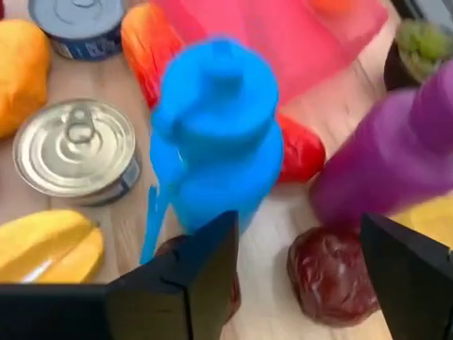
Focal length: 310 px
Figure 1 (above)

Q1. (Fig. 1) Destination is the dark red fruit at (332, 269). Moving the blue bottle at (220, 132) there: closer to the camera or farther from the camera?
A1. farther

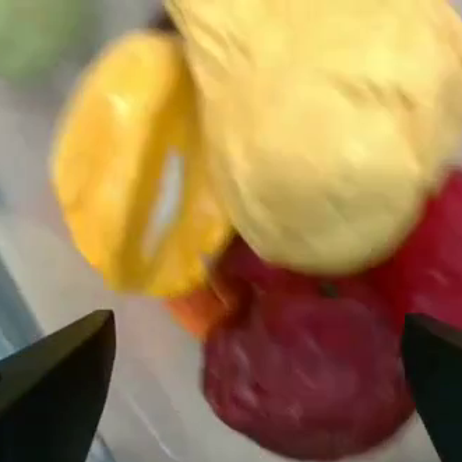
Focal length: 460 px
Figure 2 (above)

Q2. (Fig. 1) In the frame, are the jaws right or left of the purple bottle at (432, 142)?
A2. left

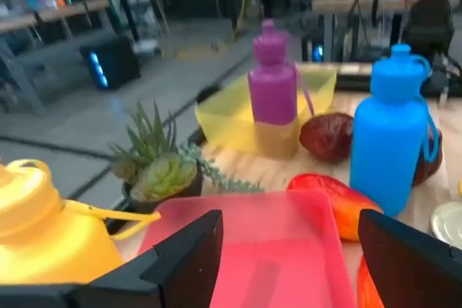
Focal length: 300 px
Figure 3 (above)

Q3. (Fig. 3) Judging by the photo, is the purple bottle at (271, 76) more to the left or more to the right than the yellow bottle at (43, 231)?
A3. right

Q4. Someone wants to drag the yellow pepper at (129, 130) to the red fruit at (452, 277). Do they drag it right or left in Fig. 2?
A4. right

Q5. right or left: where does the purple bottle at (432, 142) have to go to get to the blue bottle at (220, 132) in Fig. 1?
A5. left

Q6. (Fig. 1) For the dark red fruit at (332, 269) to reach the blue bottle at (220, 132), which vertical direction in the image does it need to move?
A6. up

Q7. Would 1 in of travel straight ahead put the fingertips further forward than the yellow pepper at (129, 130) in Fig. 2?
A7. Nope

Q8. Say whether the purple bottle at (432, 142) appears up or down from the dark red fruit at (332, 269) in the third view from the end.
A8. up

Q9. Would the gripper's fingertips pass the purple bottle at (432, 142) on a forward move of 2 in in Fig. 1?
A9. Nope

